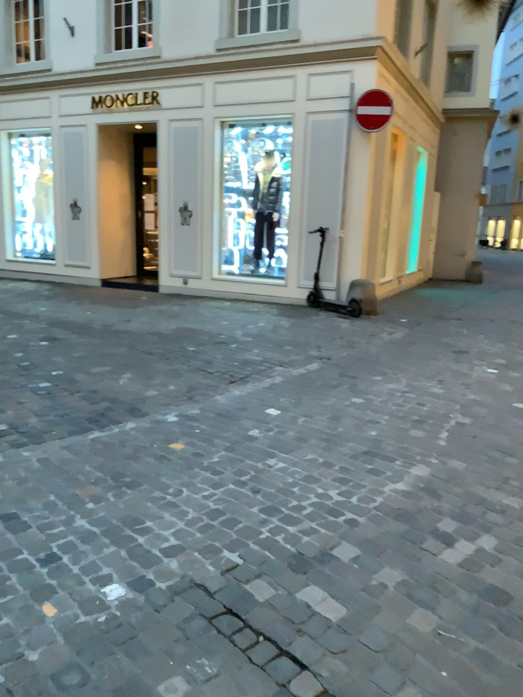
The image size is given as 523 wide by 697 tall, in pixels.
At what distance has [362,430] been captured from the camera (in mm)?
3713

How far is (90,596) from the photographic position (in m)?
2.02

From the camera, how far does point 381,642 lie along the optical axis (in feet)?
6.14

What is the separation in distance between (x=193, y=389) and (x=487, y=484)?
7.73 ft

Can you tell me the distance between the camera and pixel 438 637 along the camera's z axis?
1913mm

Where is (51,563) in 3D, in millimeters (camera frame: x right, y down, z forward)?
(-790, 843, 2203)

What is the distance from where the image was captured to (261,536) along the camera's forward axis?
242cm

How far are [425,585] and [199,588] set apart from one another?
0.83 meters

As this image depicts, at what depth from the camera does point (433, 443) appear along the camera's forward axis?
349cm

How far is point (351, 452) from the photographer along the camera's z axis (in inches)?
132

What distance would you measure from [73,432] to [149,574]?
65.2 inches

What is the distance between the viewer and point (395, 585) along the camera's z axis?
84.4 inches

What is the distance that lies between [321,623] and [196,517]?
82 centimetres

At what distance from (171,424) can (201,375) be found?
1204mm

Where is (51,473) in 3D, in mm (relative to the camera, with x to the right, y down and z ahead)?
(-1080, 688, 3012)

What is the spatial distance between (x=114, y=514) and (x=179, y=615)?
76 cm

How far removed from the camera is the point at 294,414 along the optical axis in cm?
403

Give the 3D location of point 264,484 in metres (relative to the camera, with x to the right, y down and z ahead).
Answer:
(0.02, 0.72, 2.91)
